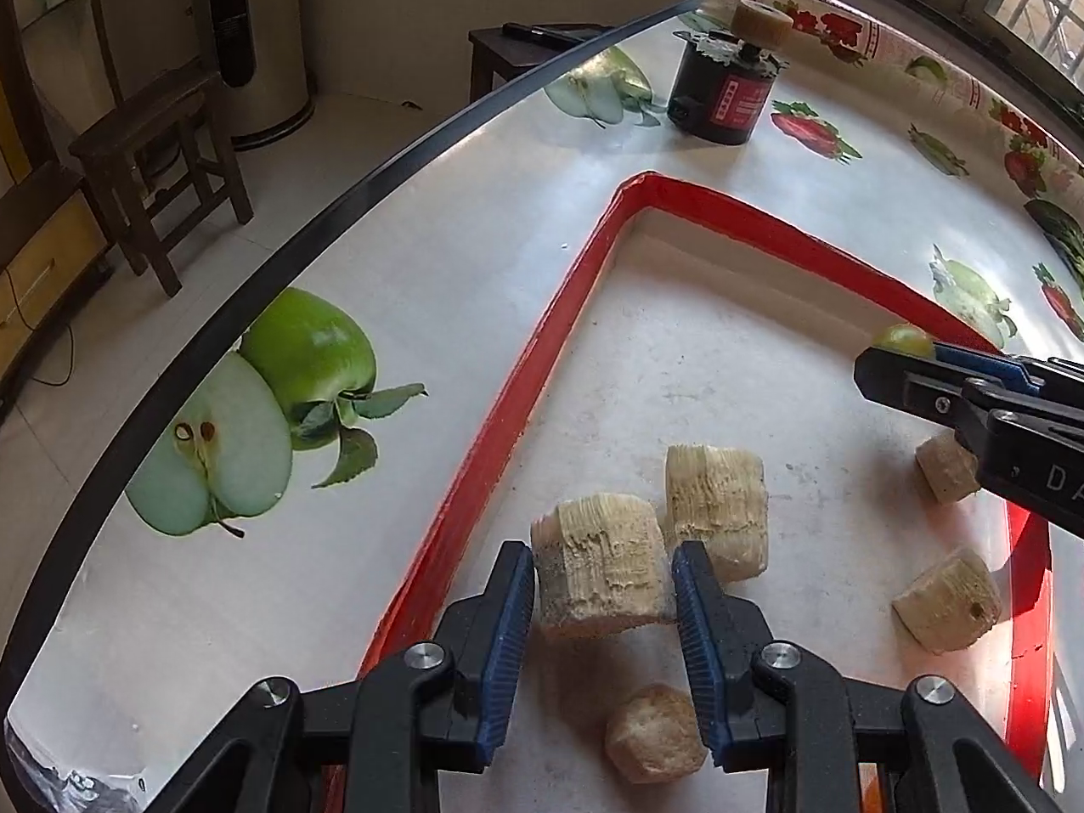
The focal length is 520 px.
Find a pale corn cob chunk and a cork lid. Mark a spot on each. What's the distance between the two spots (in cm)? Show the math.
Pale corn cob chunk: at (601, 560), depth ≈ 10.8 cm
Cork lid: at (756, 23), depth ≈ 21.7 cm
Offset across the image ≈ 26.3 cm
Depth offset = 21.7 − 10.8 = 10.9 cm
Distance = √(offset across the image² + depth offset²) = √(26.3² + 10.9²) = 28.5 cm
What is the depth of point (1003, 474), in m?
0.091
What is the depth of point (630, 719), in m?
0.105
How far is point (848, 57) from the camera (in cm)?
39.1
